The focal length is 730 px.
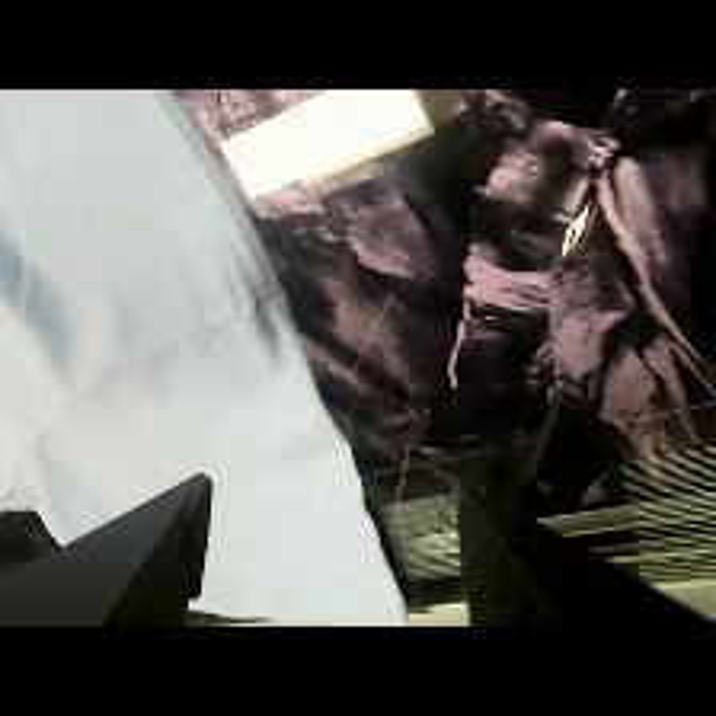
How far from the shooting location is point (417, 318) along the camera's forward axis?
290 mm

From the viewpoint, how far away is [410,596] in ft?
1.286

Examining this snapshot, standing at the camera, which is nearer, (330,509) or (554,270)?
(554,270)

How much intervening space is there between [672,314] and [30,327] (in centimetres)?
28.3

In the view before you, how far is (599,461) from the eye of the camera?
0.303m

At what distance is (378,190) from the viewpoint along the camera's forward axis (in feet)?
0.863

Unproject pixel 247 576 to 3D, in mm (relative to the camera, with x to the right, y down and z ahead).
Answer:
(-39, 106, 431)

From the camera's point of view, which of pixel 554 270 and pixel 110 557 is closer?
pixel 110 557

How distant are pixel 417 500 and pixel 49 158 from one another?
219mm

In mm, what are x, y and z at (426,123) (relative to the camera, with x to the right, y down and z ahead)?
(37, -90, 243)

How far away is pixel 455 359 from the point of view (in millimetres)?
296

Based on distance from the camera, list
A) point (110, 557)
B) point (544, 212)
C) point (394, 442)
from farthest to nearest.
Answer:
point (394, 442) > point (544, 212) > point (110, 557)

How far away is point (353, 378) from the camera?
1.045 ft

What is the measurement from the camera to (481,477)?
32.9 centimetres

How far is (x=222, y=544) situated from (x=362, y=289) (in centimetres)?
19.6

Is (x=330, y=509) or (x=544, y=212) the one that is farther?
(x=330, y=509)

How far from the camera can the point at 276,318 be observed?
12.28 inches

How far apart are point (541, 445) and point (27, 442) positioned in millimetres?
280

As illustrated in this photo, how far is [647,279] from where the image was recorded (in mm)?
251

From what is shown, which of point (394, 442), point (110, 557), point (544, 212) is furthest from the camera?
point (394, 442)

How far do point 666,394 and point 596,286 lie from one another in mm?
53

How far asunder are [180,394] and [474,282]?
15.6 cm

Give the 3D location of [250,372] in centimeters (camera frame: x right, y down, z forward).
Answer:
(-2.9, -1.1, 33.5)
